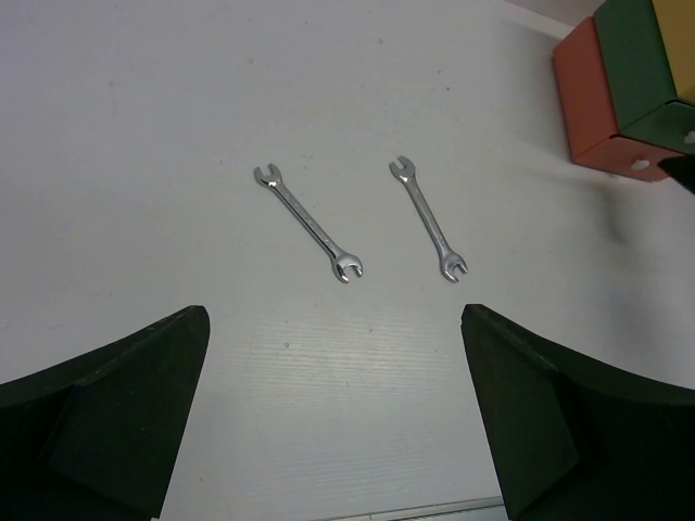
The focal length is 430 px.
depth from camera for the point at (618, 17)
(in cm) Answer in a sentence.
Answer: Relative to the camera, the point at (618, 17) sits at a depth of 50.7 centimetres.
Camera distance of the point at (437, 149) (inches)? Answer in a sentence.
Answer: The estimated depth of the point at (437, 149) from the camera is 19.1 inches.
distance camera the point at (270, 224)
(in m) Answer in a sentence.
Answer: The point at (270, 224) has a depth from the camera of 0.385 metres.
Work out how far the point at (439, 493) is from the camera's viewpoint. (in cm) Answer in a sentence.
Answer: From the viewpoint of this photo, the point at (439, 493) is 37.9 centimetres away.
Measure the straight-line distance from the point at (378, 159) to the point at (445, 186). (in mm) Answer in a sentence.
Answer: The point at (378, 159) and the point at (445, 186) sit about 86 millimetres from each other.
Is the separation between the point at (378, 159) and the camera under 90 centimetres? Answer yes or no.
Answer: Yes
